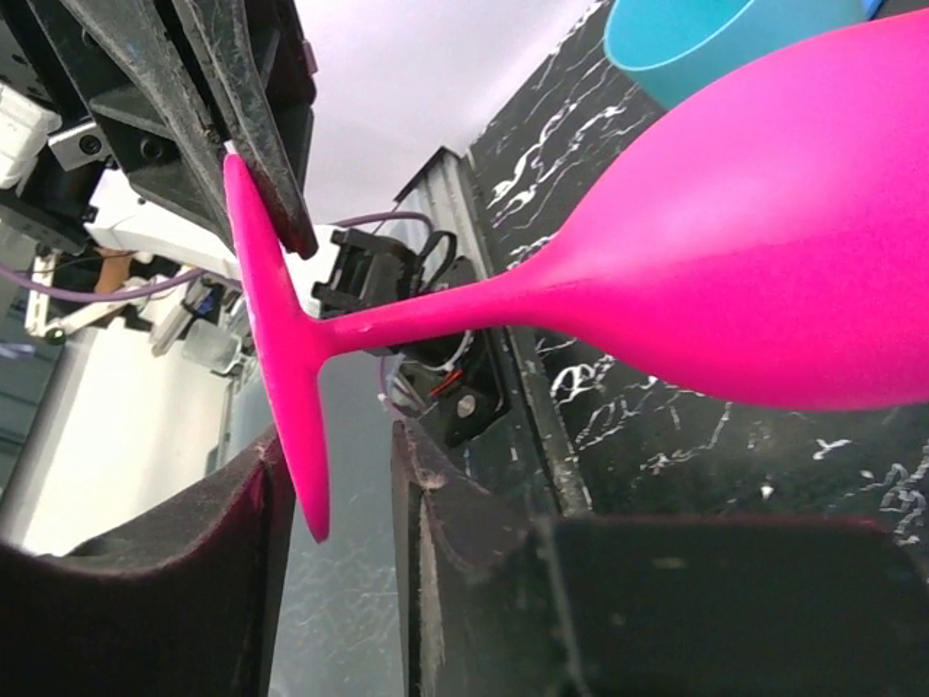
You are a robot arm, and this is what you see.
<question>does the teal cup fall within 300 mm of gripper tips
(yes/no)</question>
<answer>Yes</answer>
